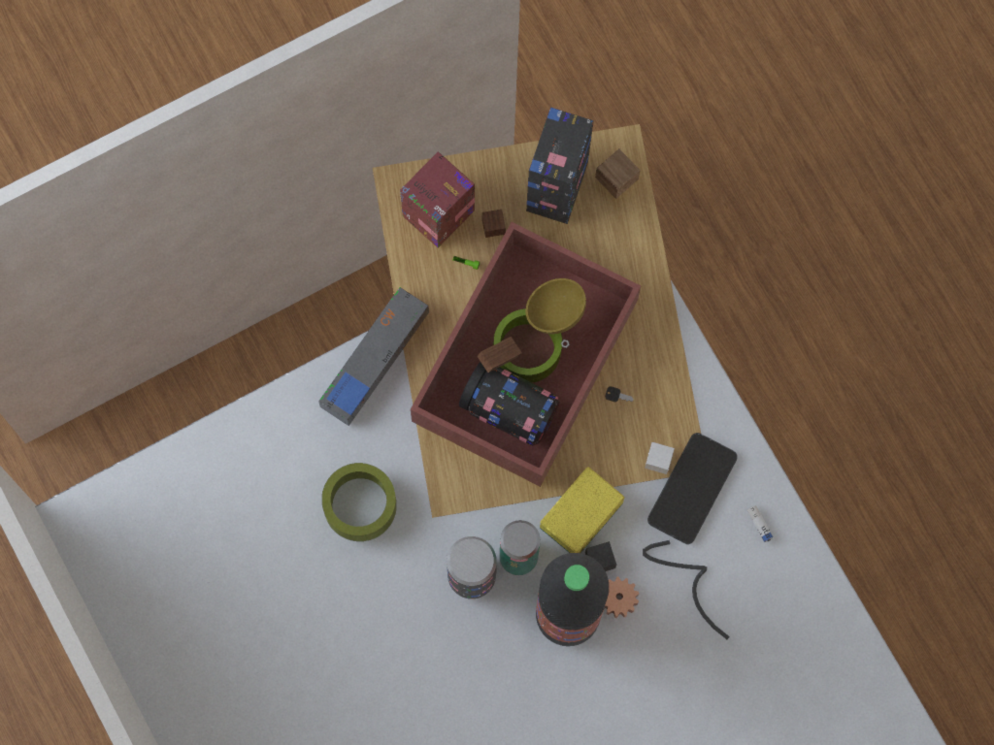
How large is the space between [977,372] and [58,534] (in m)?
1.71

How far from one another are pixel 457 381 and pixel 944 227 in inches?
50.39

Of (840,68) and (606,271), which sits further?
(840,68)

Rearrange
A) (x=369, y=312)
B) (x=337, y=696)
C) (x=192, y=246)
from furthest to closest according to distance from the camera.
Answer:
1. (x=369, y=312)
2. (x=192, y=246)
3. (x=337, y=696)

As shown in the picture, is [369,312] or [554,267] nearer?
[554,267]

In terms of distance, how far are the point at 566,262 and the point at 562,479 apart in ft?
0.99

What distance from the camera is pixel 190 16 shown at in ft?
14.51

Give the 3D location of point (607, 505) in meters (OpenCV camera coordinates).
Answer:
(0.149, 0.181, 3.336)

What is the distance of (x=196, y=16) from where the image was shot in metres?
4.42

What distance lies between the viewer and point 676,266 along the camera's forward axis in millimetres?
4317

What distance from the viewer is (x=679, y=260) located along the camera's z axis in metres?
4.32

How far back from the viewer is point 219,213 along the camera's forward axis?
144.96 inches

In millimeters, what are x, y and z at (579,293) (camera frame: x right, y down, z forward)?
(114, -108, 3368)

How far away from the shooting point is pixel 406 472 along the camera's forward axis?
133.38 inches

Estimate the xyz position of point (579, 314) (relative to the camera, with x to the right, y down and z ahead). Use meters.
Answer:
(0.113, -0.078, 3.337)

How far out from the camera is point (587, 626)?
317.8 cm

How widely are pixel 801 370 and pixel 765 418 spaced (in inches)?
4.26

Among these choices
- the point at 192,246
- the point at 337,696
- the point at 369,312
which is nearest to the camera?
the point at 337,696

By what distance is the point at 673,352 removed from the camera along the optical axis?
343.0 centimetres

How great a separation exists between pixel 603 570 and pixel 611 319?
458mm

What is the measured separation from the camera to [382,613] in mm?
3340

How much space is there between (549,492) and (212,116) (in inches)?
27.06
